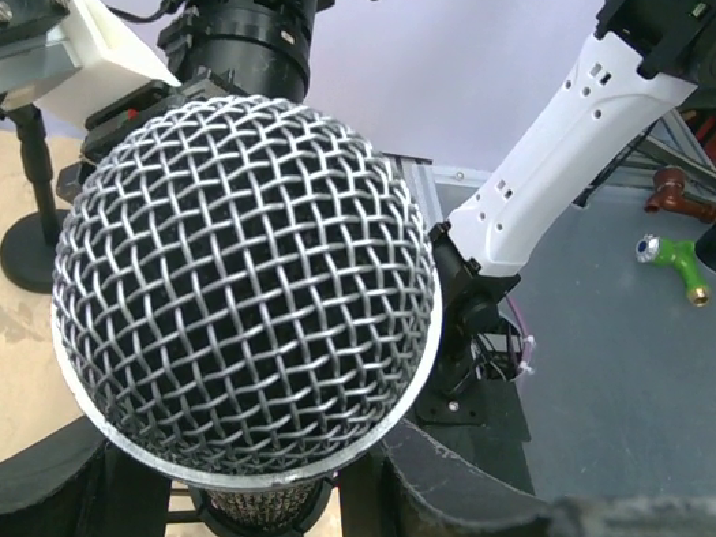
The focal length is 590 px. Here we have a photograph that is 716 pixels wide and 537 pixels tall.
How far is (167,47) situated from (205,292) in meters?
0.204

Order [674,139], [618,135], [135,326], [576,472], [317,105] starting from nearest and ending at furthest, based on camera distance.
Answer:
1. [135,326]
2. [618,135]
3. [576,472]
4. [317,105]
5. [674,139]

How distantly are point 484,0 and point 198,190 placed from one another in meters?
0.686

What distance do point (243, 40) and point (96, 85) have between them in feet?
0.207

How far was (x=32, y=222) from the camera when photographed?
59.0cm

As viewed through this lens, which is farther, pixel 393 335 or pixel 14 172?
pixel 14 172

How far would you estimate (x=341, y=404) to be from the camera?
2.95 inches

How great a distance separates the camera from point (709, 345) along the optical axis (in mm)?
733

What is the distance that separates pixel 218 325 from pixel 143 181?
0.071 ft

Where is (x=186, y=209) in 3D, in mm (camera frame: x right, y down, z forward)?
(-21, -7, 70)

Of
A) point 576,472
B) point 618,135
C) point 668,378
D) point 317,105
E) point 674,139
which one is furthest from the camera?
point 674,139

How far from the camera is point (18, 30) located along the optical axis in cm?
15.4

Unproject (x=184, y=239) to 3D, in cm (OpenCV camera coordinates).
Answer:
(-2.1, -0.4, 6.9)

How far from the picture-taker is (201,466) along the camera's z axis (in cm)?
8.3

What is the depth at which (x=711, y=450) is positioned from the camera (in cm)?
63.2

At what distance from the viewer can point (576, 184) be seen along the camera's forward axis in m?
0.465

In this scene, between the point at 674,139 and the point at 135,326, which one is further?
the point at 674,139

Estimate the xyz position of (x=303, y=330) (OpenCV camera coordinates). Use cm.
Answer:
(-0.7, 0.7, 7.0)

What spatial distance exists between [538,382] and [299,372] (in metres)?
0.606

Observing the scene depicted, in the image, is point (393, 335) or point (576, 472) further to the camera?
point (576, 472)

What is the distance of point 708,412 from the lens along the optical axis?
26.15 inches

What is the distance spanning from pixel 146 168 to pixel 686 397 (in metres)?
0.724

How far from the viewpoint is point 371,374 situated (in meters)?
0.076
